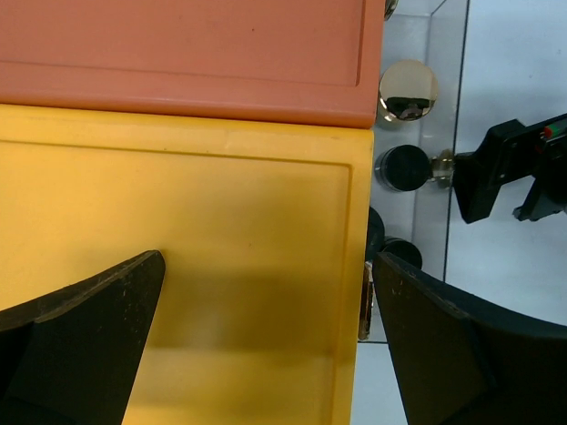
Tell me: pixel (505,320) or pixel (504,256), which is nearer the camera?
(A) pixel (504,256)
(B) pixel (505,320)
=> B
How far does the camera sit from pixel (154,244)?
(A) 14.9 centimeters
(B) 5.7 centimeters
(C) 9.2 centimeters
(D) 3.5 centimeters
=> A
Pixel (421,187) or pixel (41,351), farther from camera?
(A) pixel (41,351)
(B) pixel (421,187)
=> B
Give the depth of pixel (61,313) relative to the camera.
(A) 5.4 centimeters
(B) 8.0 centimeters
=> B
